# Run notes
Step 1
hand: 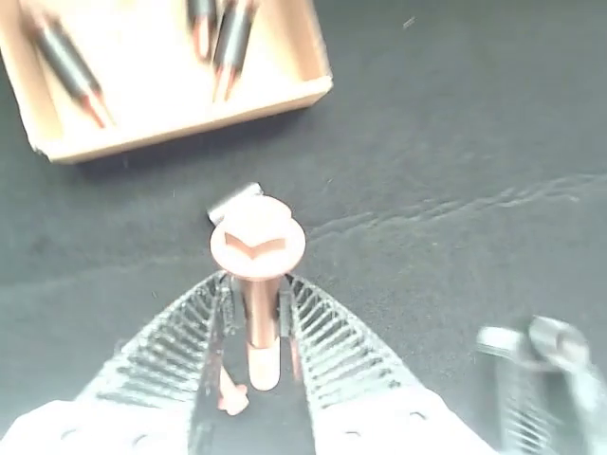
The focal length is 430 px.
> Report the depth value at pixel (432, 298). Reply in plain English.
The z-distance from the camera to pixel (432, 298) is 30.9 cm.
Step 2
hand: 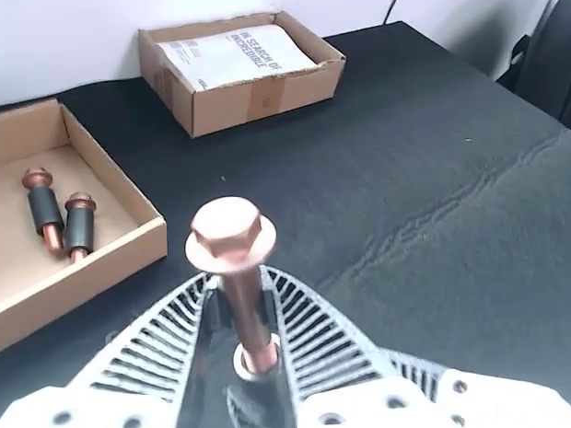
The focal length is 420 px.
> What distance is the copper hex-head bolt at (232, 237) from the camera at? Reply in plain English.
The estimated depth of the copper hex-head bolt at (232, 237) from the camera is 9.6 cm.
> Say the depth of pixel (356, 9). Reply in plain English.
Pixel (356, 9) appears at a camera distance of 58.3 cm.
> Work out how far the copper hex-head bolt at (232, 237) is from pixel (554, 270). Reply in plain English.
Measured in 3D, the distance from the copper hex-head bolt at (232, 237) to pixel (554, 270) is 39.5 cm.
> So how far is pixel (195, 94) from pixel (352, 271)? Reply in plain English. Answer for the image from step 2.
The straight-line distance between pixel (195, 94) and pixel (352, 271) is 19.5 cm.
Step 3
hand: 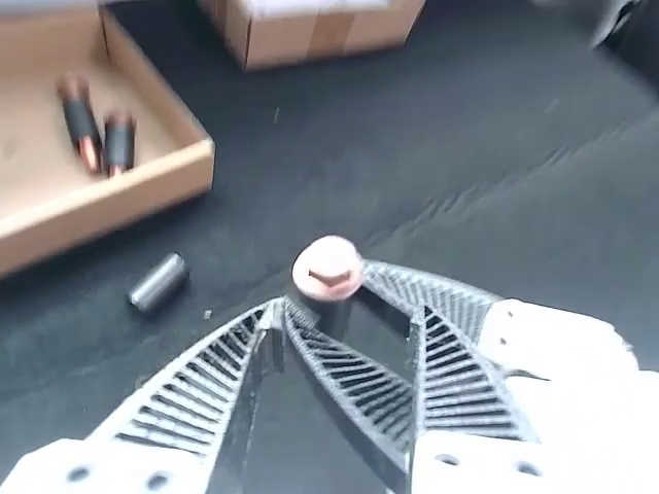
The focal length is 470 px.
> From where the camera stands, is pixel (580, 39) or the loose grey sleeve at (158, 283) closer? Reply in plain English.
The nearer to the camera, of pixel (580, 39) and the loose grey sleeve at (158, 283), is the loose grey sleeve at (158, 283).
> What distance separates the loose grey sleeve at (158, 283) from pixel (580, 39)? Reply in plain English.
The estimated distance from pixel (580, 39) to the loose grey sleeve at (158, 283) is 62.7 cm.
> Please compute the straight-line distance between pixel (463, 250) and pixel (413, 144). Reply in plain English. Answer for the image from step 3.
The vector from pixel (463, 250) to pixel (413, 144) has a length of 10.7 cm.
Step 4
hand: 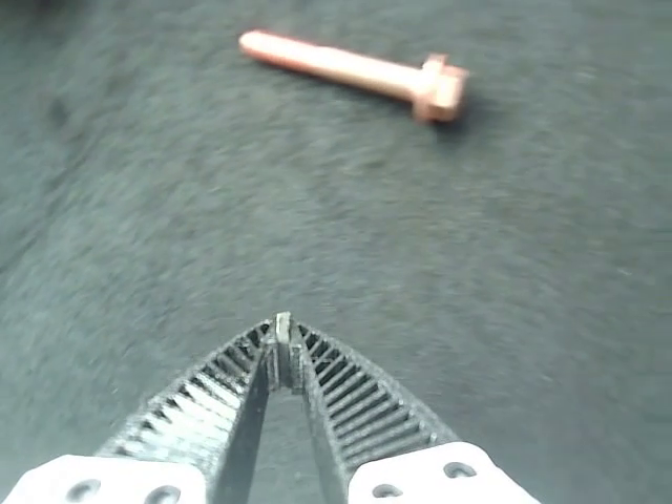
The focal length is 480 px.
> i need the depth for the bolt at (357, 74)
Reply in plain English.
Measured from the camera, the bolt at (357, 74) is 15.4 cm away.
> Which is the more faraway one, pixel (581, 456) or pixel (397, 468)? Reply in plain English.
Measured from the camera, the farther of pixel (581, 456) and pixel (397, 468) is pixel (581, 456).
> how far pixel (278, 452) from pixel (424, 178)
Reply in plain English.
Going straight from pixel (278, 452) to pixel (424, 178) covers 10.6 cm.
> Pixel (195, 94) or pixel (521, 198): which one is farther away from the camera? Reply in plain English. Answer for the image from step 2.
Of pixel (195, 94) and pixel (521, 198), the more remote from the camera is pixel (521, 198).
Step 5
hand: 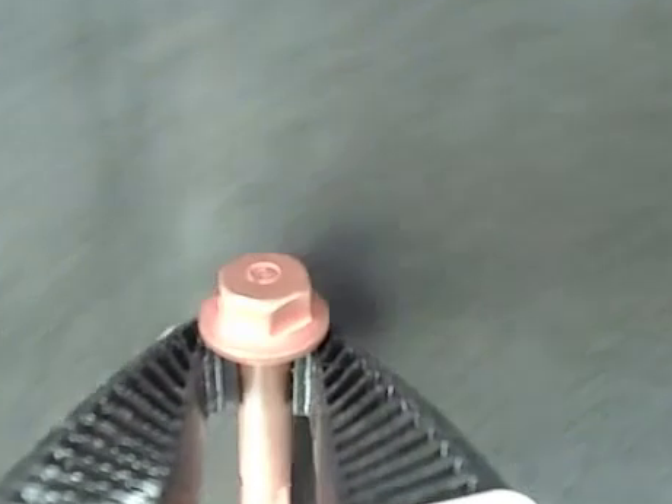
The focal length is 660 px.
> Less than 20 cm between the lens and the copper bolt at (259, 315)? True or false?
True.
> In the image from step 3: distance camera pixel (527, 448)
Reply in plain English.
Pixel (527, 448) lies at roughly 7.6 cm from the camera.
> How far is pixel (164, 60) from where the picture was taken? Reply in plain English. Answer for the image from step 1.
Along the camera's viewing axis, pixel (164, 60) is 26.0 cm out.
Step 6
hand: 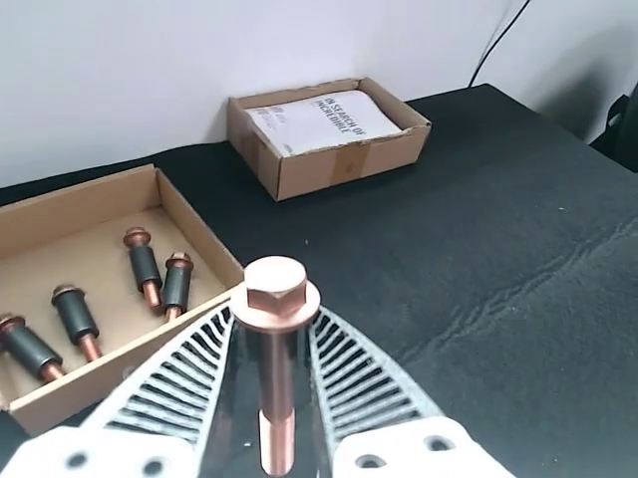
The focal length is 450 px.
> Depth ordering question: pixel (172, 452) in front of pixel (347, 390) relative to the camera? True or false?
True.
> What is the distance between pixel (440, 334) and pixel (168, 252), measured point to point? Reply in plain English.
Between pixel (440, 334) and pixel (168, 252), the distance is 24.5 cm.
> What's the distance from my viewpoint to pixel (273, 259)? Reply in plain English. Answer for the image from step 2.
The distance from the camera to pixel (273, 259) comes out to 32.1 cm.
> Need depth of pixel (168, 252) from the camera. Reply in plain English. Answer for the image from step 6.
In camera coordinates, pixel (168, 252) has a depth of 40.0 cm.
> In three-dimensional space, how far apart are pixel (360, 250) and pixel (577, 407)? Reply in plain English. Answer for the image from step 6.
From pixel (360, 250) to pixel (577, 407) it is 21.9 cm.
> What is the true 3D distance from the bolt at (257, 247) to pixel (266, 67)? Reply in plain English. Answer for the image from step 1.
The distance separating the bolt at (257, 247) and pixel (266, 67) is roughly 20.3 cm.
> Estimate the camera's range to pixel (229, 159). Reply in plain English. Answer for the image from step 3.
From where the picture was taken, pixel (229, 159) is about 33.8 cm away.
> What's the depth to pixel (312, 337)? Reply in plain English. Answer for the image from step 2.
The camera is separated from pixel (312, 337) by 9.6 cm.
